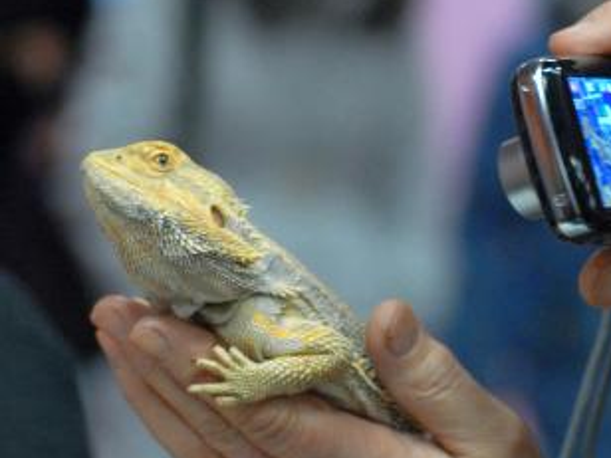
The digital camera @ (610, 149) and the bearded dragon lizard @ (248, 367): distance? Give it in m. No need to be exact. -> approximately 0.16 m
